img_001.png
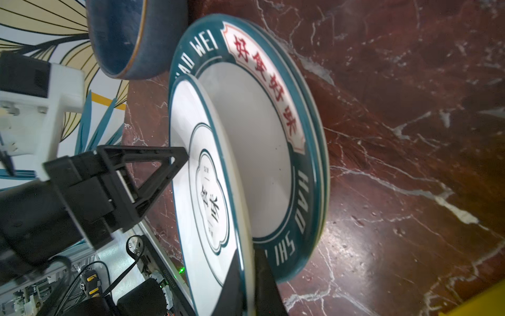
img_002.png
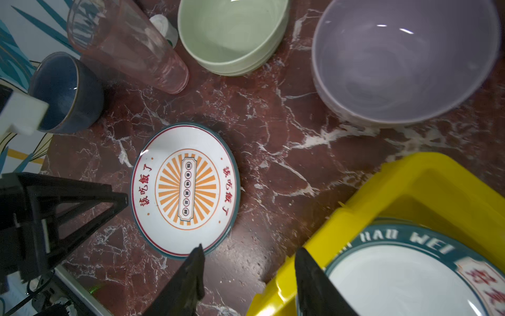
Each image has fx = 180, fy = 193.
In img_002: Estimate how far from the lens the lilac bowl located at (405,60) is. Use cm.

approximately 22 cm

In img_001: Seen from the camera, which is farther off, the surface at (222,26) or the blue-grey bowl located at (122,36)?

the blue-grey bowl located at (122,36)

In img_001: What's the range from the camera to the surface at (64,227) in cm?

approximately 13 cm

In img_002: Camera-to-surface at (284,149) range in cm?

approximately 26 cm

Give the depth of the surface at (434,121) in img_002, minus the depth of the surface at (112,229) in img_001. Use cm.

9 cm

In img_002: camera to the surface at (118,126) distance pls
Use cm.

approximately 36 cm

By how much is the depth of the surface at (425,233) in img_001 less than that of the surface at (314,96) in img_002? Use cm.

14 cm

